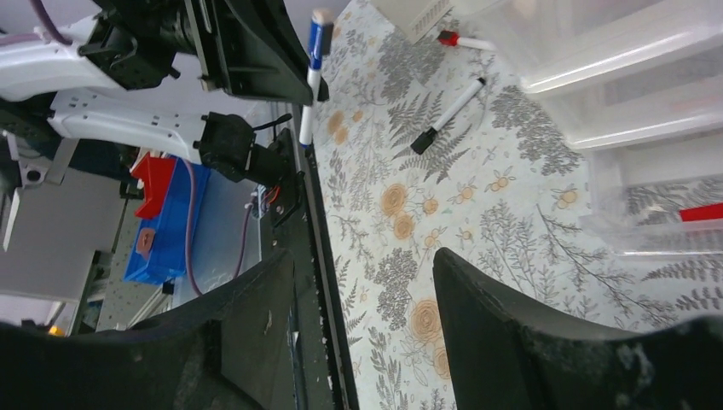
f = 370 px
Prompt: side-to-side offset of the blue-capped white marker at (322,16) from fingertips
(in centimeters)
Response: Close to 2.7 cm left.

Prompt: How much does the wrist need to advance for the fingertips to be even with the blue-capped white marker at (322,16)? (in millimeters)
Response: Estimated 170 mm.

